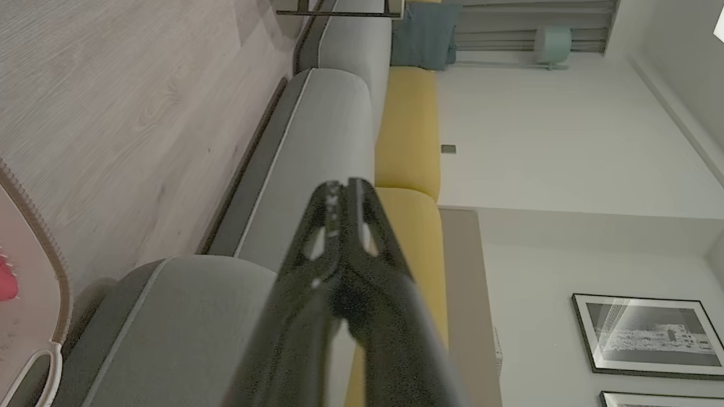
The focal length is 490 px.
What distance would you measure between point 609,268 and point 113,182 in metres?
2.935

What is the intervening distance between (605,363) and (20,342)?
8.854 feet

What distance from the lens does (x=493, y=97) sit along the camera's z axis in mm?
3781

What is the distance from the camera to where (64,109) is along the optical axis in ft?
2.211

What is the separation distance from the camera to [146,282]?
29.18 inches

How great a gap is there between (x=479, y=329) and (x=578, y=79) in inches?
109.81

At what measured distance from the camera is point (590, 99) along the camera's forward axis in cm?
380.4

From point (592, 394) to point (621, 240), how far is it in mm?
990

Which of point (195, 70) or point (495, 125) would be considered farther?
point (495, 125)

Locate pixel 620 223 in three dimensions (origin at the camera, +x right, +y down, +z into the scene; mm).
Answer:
(1528, 112, 2934)

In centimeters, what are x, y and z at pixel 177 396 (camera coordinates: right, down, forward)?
(-22.6, 23.3, 62.6)

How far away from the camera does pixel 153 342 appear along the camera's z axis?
0.670 m

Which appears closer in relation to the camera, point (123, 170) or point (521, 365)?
point (123, 170)

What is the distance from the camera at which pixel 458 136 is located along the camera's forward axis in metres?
3.374

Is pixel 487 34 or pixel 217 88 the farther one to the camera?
pixel 487 34

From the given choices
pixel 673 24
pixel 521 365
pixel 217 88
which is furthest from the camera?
pixel 673 24

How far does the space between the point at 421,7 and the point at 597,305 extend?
2.036 metres

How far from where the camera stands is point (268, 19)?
1.580 metres

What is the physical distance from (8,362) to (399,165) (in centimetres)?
195.3

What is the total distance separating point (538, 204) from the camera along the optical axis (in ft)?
9.517

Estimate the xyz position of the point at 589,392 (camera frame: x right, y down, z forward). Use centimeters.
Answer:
(109.1, 90.1, 248.6)

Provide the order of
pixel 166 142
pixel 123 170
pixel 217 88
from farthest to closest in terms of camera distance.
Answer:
1. pixel 217 88
2. pixel 166 142
3. pixel 123 170

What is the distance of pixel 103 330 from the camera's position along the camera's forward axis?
0.690m
